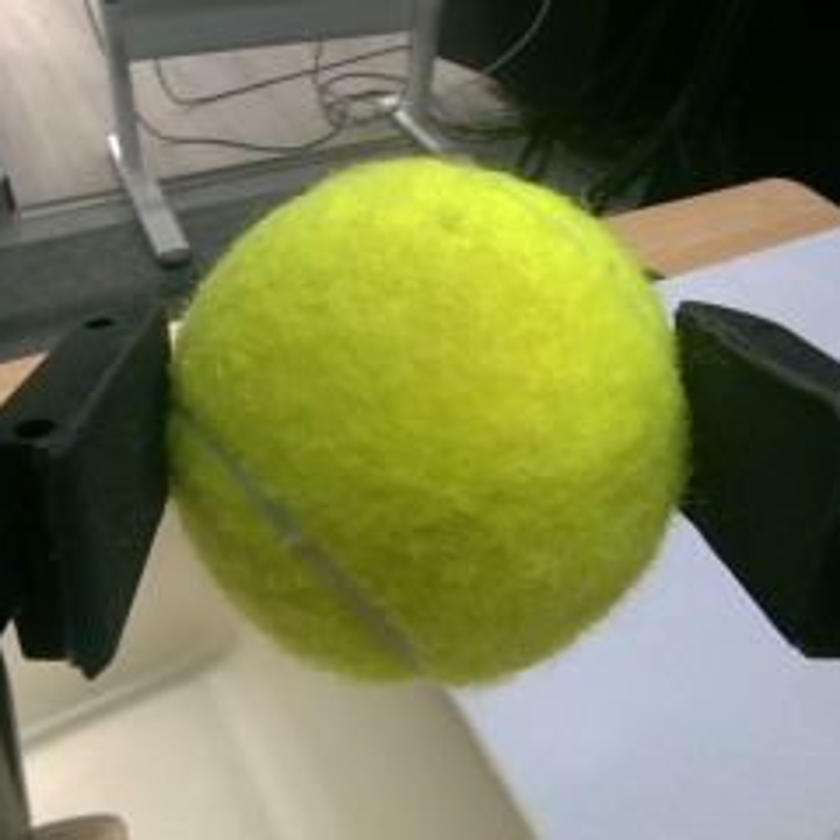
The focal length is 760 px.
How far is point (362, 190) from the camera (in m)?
0.074
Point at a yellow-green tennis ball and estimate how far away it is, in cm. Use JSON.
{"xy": [428, 400], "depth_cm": 6.6}
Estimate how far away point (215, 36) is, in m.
1.692
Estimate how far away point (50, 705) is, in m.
0.286
